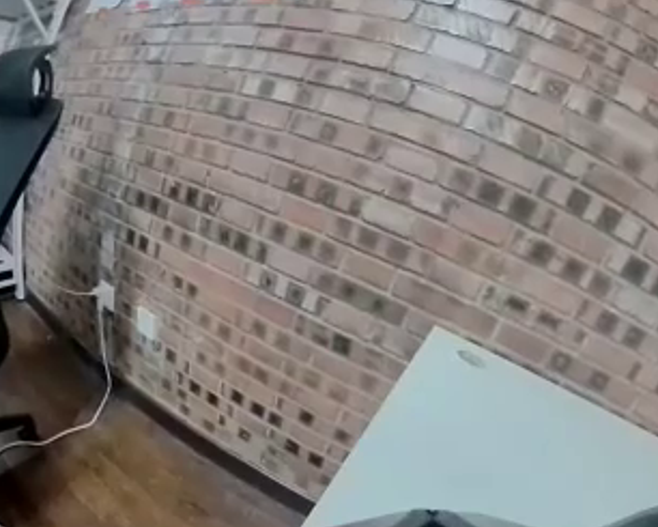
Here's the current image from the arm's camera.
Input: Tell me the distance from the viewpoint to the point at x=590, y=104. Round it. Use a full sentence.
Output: Seen from the camera, the point at x=590, y=104 lies at a depth of 49 cm.
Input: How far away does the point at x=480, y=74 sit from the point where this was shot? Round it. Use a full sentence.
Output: The point at x=480, y=74 appears at a camera distance of 58 cm.
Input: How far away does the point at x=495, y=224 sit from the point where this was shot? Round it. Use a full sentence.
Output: The point at x=495, y=224 sits 58 cm from the camera.
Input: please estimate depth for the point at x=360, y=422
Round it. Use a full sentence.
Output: Relative to the camera, the point at x=360, y=422 sits at a depth of 74 cm.
